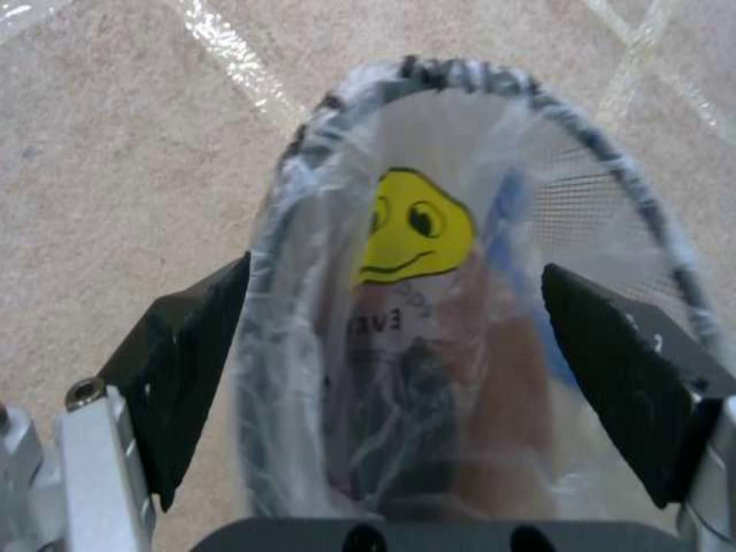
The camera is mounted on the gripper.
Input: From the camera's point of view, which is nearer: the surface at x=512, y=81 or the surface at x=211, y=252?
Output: the surface at x=512, y=81
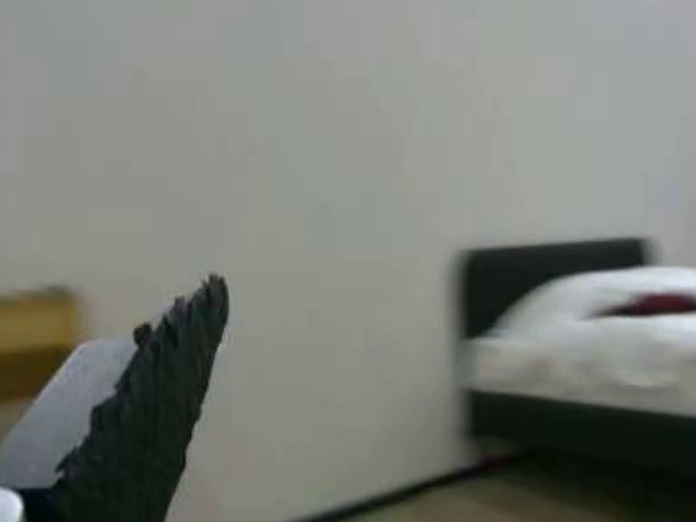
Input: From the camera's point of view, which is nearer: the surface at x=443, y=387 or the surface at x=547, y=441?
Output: the surface at x=547, y=441
